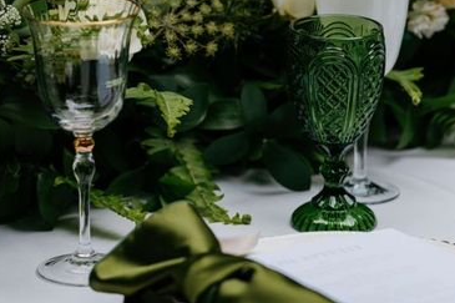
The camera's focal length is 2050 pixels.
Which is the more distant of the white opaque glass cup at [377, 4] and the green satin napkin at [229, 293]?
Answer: white opaque glass cup
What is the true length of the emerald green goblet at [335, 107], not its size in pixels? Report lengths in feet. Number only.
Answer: 0.5
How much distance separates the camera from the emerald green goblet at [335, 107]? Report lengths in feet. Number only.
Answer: 5.1
